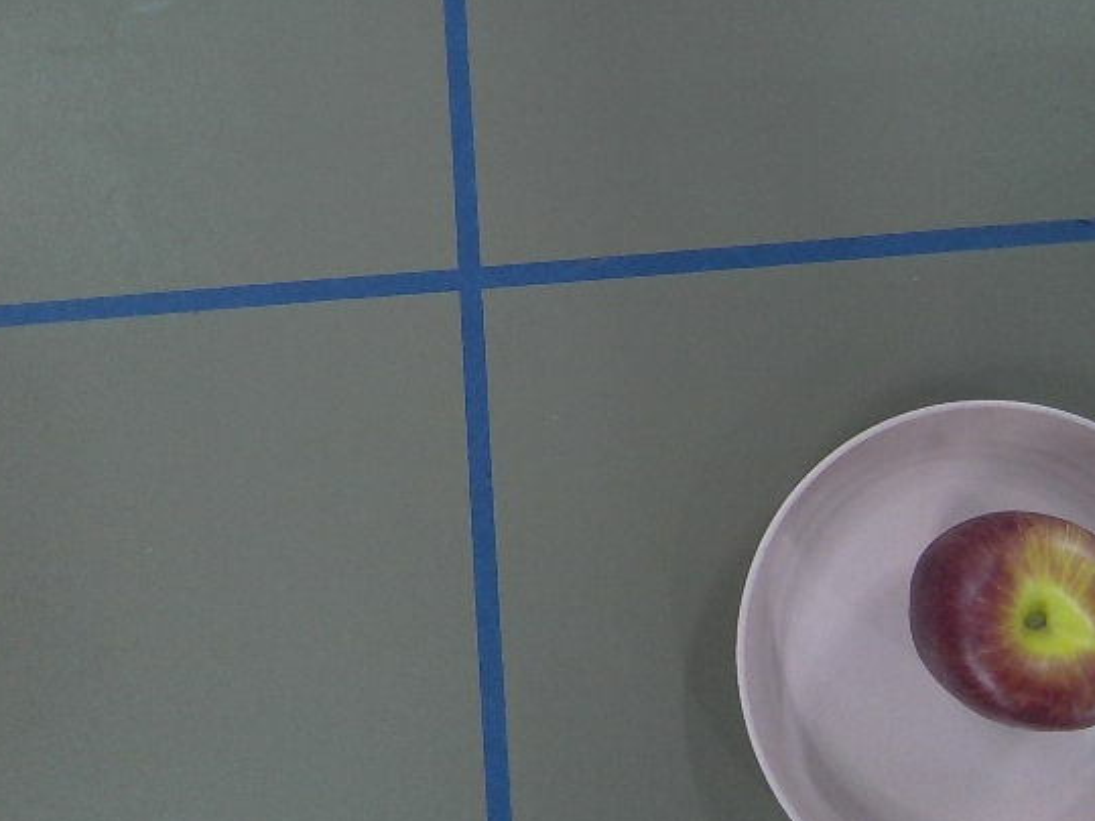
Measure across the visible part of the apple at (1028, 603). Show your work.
Real size ≈ 7.2 cm
Edge pixels: (1028, 513), (1028, 726)
Size in pixels = 726 - 513 = 213 px
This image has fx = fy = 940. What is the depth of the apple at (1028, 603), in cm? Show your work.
Depth = focal length · real size / size in pixels = 940 · 7.2 / 213 = 31.8 cm
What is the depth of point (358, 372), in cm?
41.6
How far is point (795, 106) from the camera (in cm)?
42.2
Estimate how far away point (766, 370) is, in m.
0.41
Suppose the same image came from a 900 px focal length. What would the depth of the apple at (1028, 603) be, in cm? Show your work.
Depth = focal length · real size / size in pixels = 900 · 7.2 / 213 = 30.4 cm
